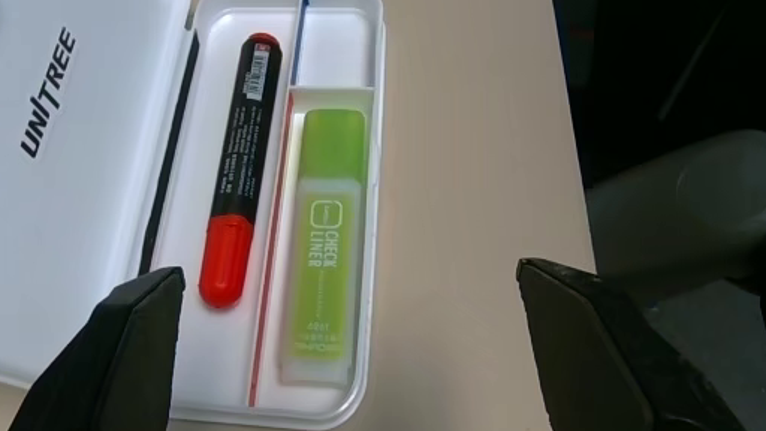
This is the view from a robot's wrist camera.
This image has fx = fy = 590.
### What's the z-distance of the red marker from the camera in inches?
Maybe 9.7 inches.

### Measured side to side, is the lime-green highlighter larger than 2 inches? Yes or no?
no

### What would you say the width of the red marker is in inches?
Looks like 0.6 inches.

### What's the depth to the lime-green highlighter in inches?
7.9 inches from the camera.

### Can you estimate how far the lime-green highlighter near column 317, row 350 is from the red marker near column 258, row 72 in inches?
roughly 4.8 inches

